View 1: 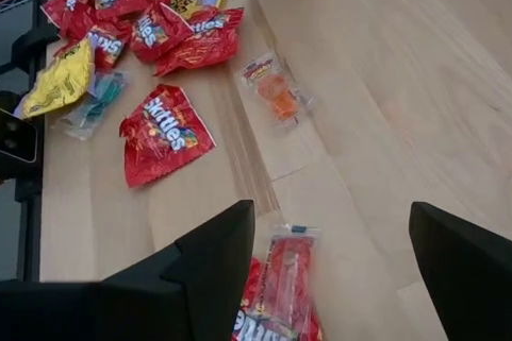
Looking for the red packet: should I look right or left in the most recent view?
left
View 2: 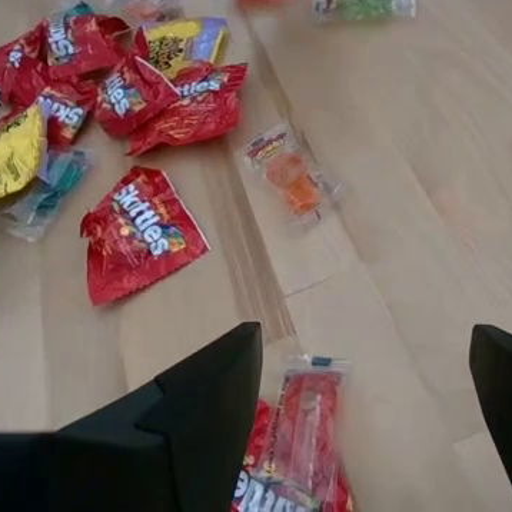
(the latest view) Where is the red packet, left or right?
left
